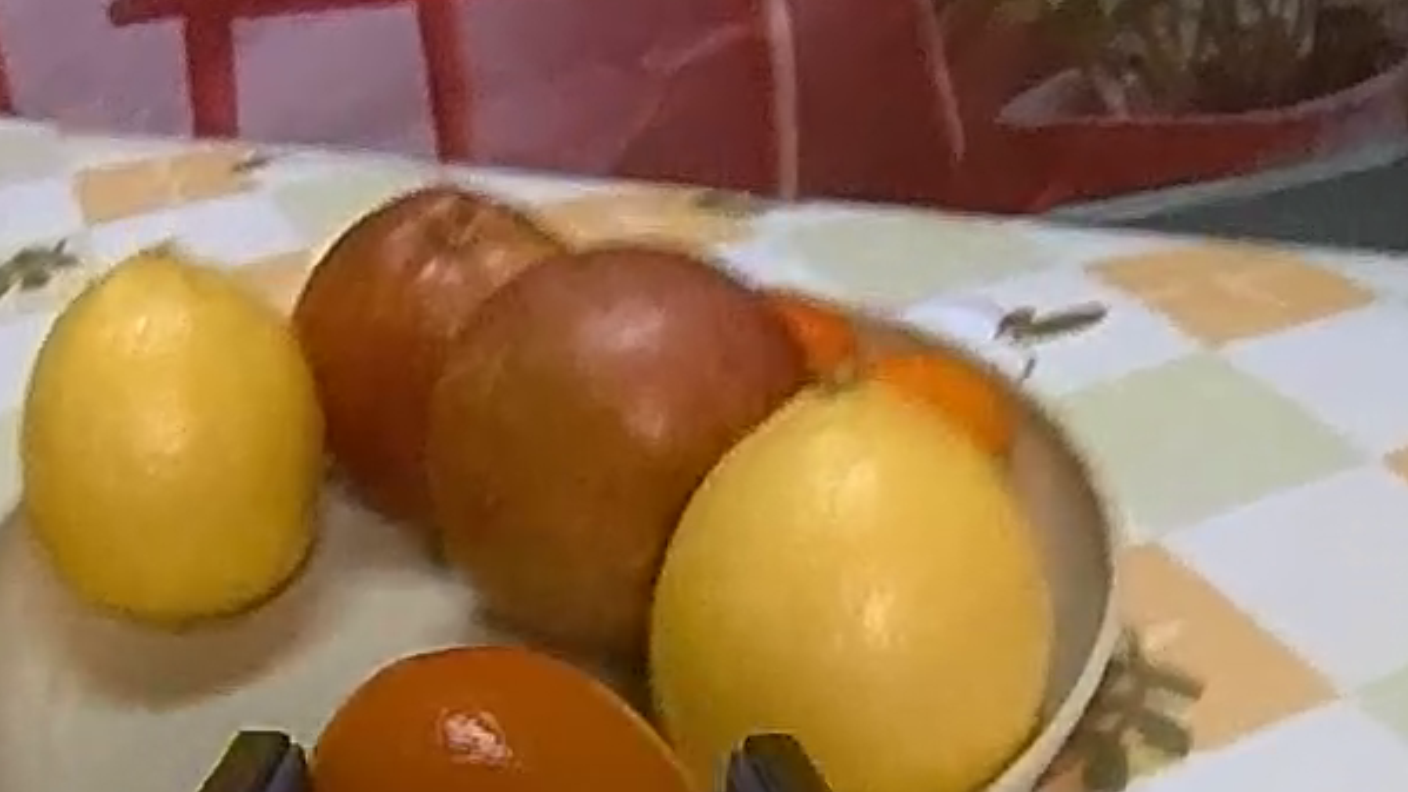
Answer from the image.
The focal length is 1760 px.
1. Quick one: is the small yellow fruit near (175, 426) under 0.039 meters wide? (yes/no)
no
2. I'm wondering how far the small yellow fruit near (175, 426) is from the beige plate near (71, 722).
0.055 meters
